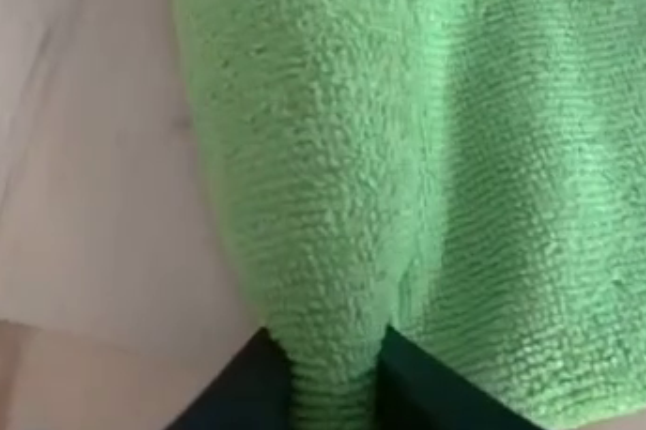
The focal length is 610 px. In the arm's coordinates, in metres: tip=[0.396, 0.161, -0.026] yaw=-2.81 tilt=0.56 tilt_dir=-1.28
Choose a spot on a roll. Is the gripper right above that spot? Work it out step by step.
Roll: pixel (637, 153)
Where the gripper would land: (324, 349)
Offset right in the picture ≈ 0.064 m
Offset up in the picture ≈ 0.038 m
Picture right, in the arm's axes = (cos(yaw), sin(yaw)) = (cos(-2.81), sin(-2.81)) = (-0.946, -0.326)
Picture up, in the arm's axes = (-sin(yaw), cos(yaw)) = (0.326, -0.946)
Move = offset right · picture right + offset up · picture up = 0.064 · (-0.946, -0.326) + 0.038 · (0.326, -0.946) = (-0.048, -0.057) m
Target = tip + move = (0.396, 0.161) + (-0.048, -0.057) = (0.348, 0.104) m
Distance to move = √((-0.048)² + (-0.057)²) = 0.075 m
Lined up (within 0.02 m)? 0.075 ≥ 0.02, so no
